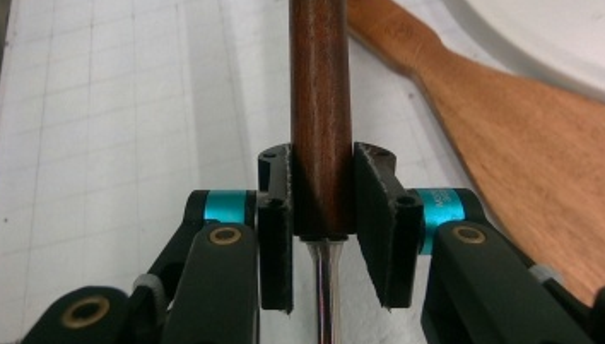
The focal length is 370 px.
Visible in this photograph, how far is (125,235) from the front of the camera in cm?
14.9

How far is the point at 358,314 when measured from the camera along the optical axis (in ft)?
0.432

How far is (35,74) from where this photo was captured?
18.5 centimetres

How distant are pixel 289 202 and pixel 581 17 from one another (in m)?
0.160

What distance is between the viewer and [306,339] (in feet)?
0.427

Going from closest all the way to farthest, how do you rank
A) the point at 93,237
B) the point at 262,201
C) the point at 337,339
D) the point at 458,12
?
the point at 262,201
the point at 337,339
the point at 93,237
the point at 458,12

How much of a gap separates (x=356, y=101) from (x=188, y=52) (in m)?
0.087

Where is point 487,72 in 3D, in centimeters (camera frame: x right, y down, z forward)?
(7.6, -4.1, 15.5)

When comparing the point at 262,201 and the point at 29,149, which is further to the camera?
the point at 29,149

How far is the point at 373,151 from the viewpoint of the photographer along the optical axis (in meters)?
0.097

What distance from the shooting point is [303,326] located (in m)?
0.132

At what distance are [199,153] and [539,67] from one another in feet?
0.475

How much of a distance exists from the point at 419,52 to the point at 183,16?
121 millimetres

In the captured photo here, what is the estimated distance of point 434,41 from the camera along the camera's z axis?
16.2cm

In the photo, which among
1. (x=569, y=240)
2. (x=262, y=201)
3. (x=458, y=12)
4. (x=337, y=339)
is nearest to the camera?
(x=262, y=201)

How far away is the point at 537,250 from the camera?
0.127 meters

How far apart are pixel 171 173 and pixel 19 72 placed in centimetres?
11.0

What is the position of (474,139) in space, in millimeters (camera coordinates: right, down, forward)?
(65, -12, 144)

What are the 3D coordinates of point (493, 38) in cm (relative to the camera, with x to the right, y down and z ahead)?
(8.2, -5.7, 16.1)

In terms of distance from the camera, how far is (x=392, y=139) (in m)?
0.155

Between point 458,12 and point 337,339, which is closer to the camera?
point 337,339

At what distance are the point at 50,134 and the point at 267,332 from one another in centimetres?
13.6

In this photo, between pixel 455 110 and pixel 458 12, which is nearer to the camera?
pixel 455 110
